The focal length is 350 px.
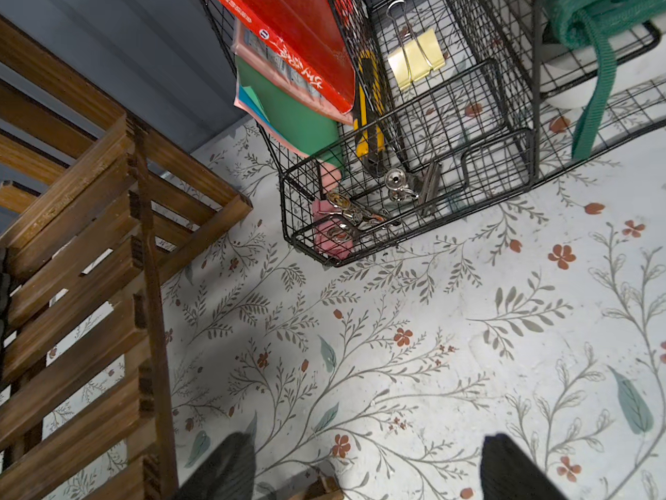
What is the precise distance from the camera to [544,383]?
0.212m

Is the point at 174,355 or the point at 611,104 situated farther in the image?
the point at 174,355

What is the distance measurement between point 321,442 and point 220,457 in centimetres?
21.6

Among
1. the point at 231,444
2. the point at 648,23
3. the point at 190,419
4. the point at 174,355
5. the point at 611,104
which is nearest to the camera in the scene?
the point at 231,444

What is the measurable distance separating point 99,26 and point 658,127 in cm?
52.4

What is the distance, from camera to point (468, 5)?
350mm

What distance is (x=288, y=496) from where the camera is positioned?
0.276 meters

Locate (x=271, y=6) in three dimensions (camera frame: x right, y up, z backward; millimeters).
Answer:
(-49, 186, -294)

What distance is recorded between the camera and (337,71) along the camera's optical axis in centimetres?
34.0

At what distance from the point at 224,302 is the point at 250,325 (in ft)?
0.162

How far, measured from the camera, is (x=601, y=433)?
0.189 m

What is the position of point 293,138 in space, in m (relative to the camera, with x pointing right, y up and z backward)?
(-0.033, 0.092, -0.315)

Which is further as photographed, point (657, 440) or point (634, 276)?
point (634, 276)

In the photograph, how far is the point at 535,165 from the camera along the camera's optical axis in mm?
231

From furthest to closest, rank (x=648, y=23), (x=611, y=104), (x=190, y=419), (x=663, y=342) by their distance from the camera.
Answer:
(x=190, y=419) > (x=611, y=104) > (x=663, y=342) > (x=648, y=23)

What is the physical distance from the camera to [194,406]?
35.9 cm

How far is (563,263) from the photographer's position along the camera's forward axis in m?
0.230

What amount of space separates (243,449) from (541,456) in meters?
0.200

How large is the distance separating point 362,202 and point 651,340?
0.788 ft

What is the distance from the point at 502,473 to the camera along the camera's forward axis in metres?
0.077

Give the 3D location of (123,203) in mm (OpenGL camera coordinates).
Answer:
(-140, 29, -253)

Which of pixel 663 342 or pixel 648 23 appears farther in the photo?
pixel 663 342

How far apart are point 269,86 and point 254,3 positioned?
55mm
